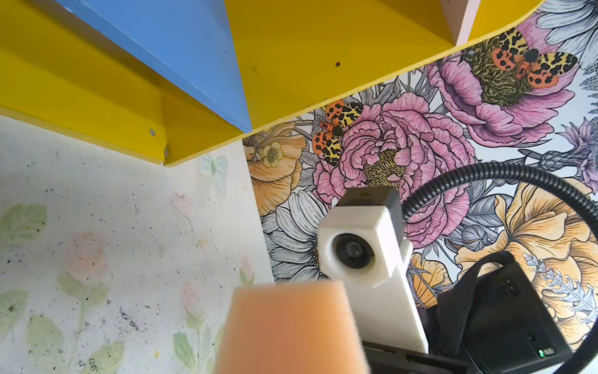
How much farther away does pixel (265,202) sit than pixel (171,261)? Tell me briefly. It's 42.2 centimetres deeper.
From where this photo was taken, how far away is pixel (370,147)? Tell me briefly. It's roughly 77.7 centimetres from the lens.
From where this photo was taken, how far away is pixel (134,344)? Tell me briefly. Pixel (134,344) sits about 32.5 centimetres away.
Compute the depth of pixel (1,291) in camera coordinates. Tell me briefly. The depth is 23.3 centimetres.
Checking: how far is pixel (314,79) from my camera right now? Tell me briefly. I'd estimate 41.1 centimetres.
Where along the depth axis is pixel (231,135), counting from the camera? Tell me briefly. Somewhere near 43.2 centimetres.
